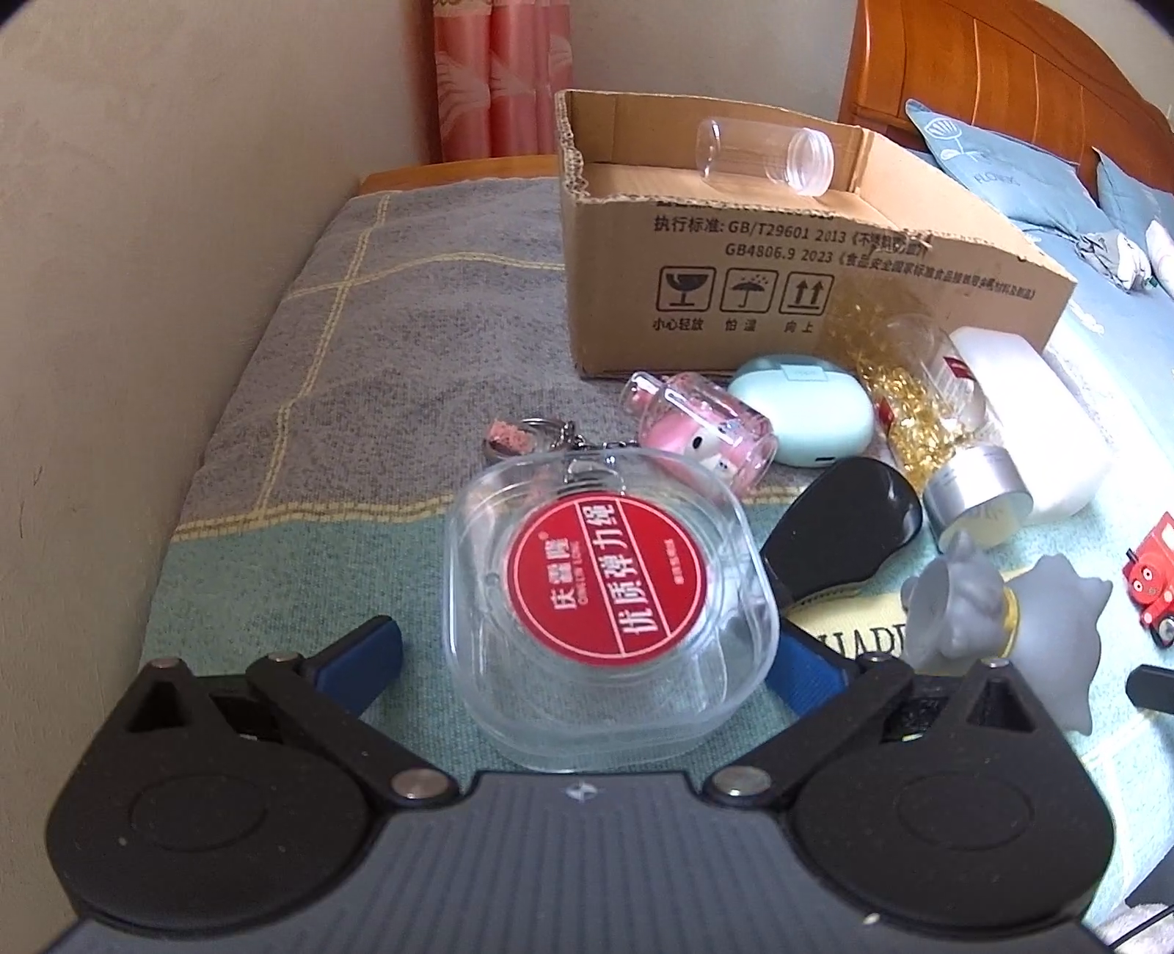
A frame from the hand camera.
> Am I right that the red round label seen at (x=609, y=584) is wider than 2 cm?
Yep.
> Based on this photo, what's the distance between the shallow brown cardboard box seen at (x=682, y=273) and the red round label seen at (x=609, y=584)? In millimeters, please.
It comes to 115 mm.
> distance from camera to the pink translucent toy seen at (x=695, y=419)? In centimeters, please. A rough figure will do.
About 17 cm from the camera.
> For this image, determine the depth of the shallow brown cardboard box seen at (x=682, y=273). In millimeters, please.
The camera is 176 mm from the shallow brown cardboard box seen at (x=682, y=273).
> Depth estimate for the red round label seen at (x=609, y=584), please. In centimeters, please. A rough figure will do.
The camera is 12 cm from the red round label seen at (x=609, y=584).
